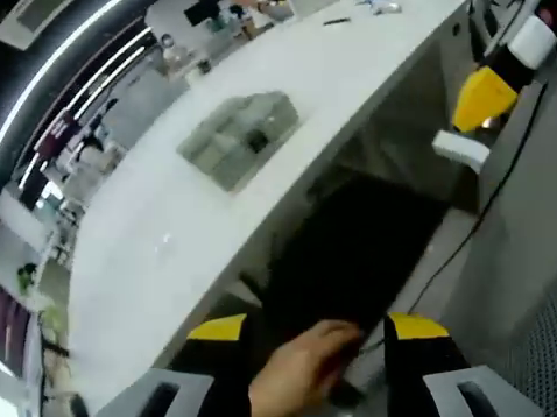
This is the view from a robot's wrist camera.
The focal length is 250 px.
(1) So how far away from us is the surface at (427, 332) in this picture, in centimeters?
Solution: Approximately 7.7 centimeters.
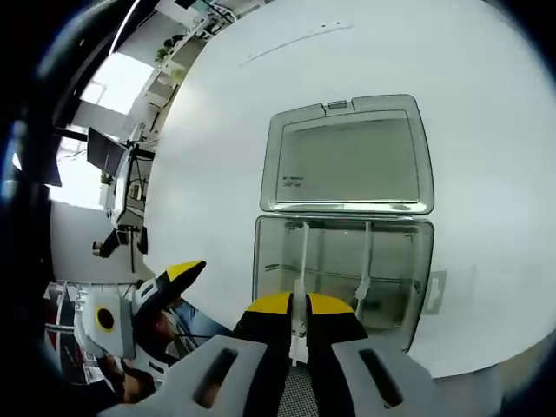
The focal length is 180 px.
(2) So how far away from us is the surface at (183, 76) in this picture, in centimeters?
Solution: Approximately 240.3 centimeters.
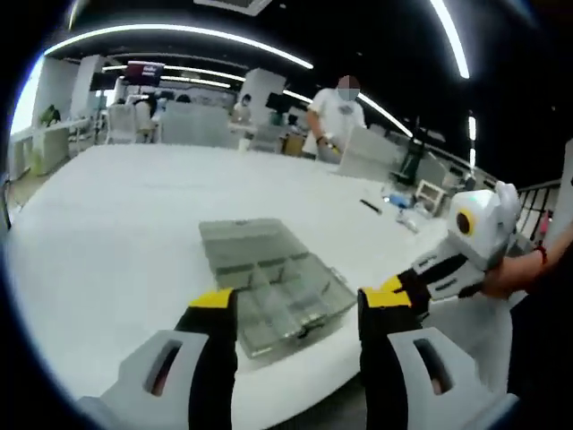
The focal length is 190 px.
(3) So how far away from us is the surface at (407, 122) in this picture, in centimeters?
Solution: Approximately 421.2 centimeters.
